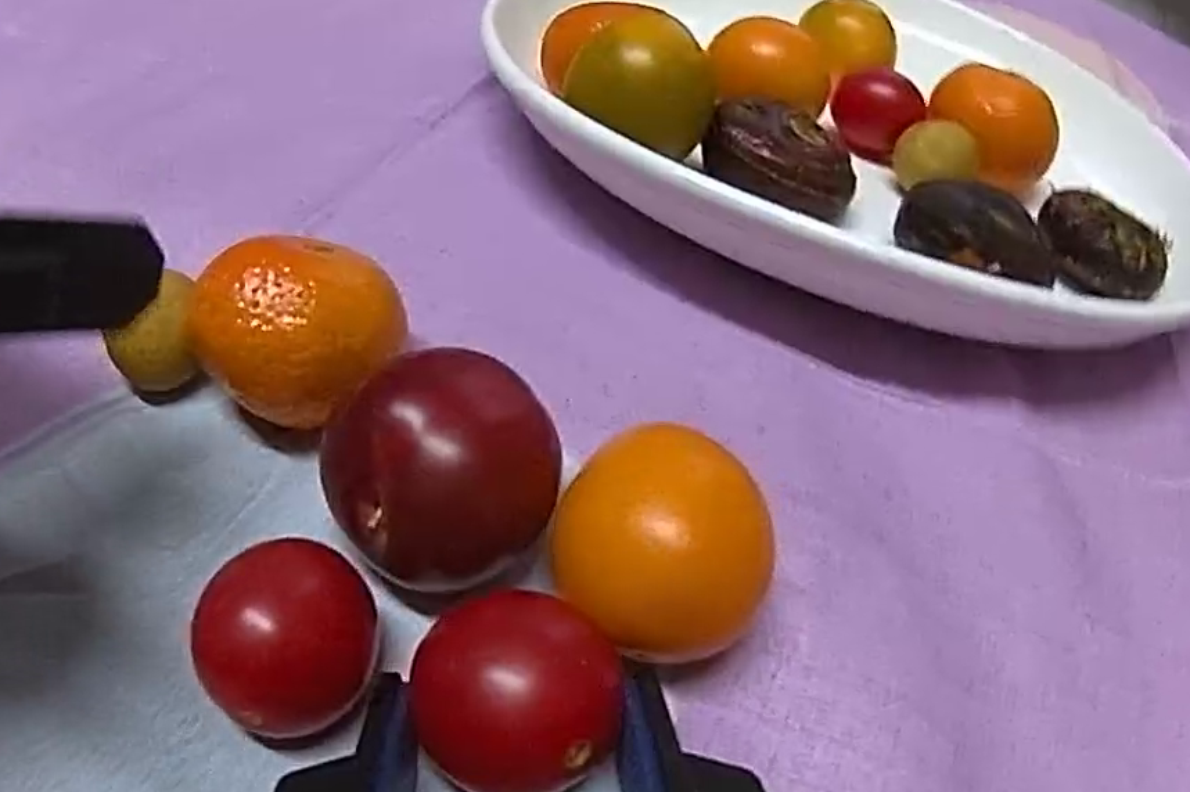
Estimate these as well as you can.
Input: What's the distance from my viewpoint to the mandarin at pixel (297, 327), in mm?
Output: Roughly 146 mm.
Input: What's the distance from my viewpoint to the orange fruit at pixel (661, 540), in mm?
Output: Roughly 120 mm.
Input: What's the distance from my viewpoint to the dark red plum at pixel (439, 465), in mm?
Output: Roughly 123 mm.
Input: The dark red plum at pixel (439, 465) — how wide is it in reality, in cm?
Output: About 3.6 cm, judging by the image.
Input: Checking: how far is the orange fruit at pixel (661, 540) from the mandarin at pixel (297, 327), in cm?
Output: approx 7.4 cm
